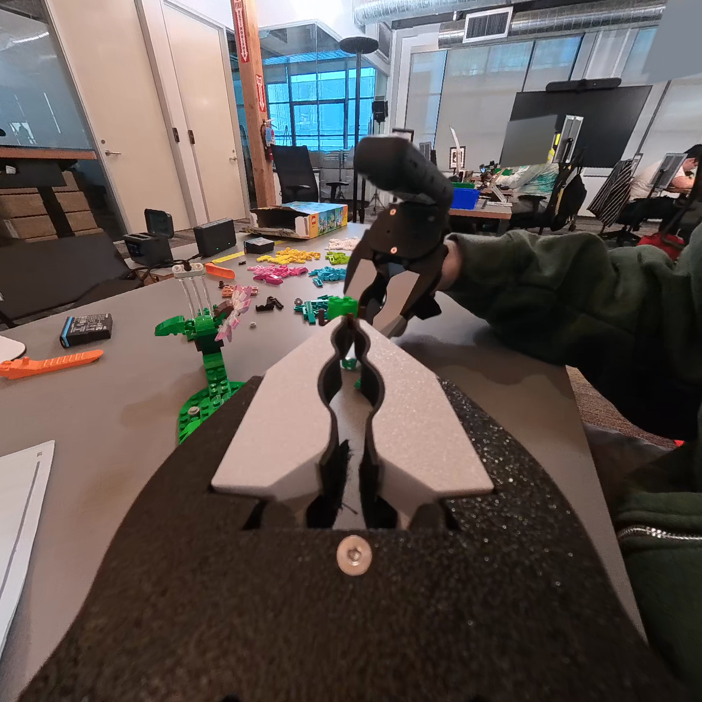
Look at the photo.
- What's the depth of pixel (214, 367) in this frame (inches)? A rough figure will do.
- ~10 in
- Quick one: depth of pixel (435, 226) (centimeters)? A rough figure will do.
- ~26 cm
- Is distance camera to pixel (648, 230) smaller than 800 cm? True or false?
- True
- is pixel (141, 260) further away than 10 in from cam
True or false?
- True
